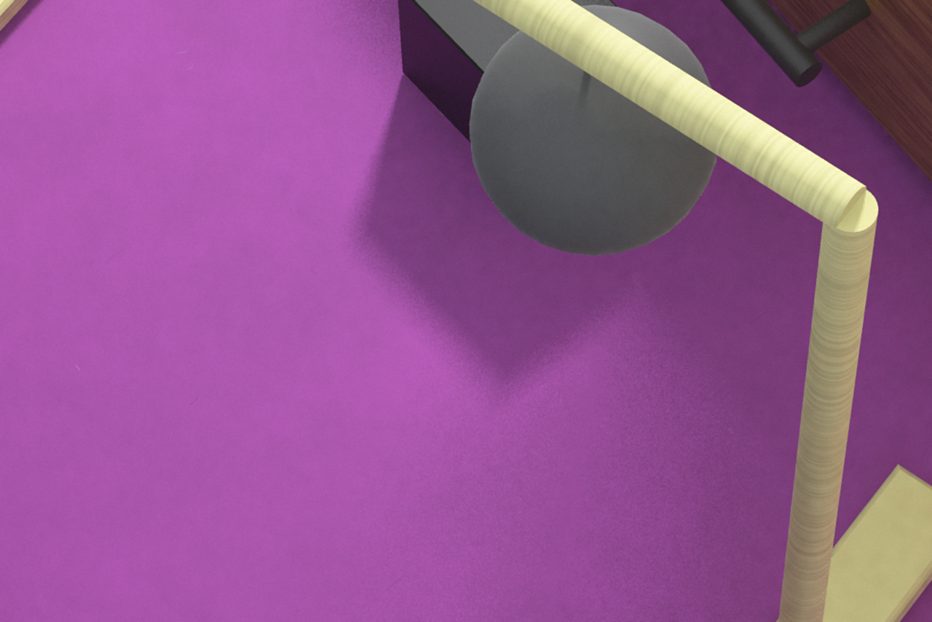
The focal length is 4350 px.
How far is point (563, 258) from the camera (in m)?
1.452
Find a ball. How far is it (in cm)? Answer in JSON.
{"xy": [584, 146], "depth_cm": 112.8}
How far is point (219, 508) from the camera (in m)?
1.413
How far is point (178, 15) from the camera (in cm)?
149.8
